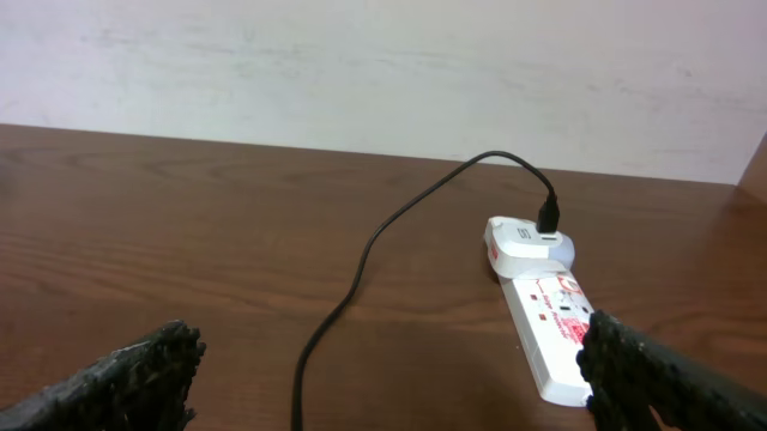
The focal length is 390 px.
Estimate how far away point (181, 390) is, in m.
0.09
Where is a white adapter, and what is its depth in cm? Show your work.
Position in the image: (531, 256)
Edges: (518, 219), (587, 400)
Span in the image = √((587 − 518)² + (400 − 219)²) = 194 px
Actual span ≈ 15.4 cm
Depth = focal length × actual span ÷ span in the image = 390 × 15.4 ÷ 194 = 31.0 cm
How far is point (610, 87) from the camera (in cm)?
55.5
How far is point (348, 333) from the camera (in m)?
0.31
